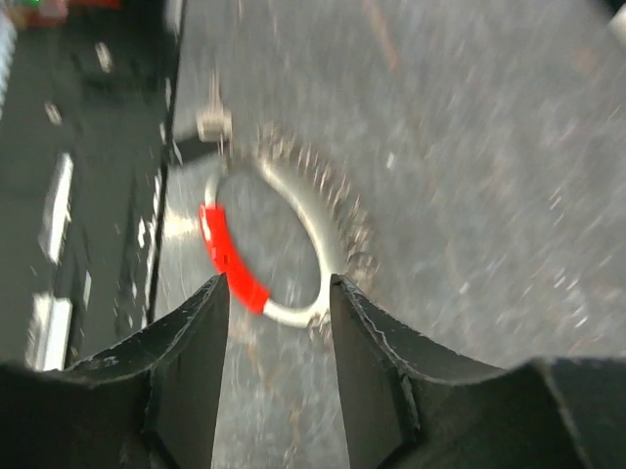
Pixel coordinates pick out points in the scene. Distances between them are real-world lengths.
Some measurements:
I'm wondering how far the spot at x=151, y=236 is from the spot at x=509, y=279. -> 254mm
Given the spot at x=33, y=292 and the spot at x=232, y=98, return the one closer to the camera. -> the spot at x=33, y=292
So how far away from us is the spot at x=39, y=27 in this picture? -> 291mm
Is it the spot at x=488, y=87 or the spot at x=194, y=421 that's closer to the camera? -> the spot at x=194, y=421
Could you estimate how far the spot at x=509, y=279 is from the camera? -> 314mm
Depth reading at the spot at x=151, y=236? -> 276mm
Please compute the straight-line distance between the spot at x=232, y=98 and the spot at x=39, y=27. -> 147mm
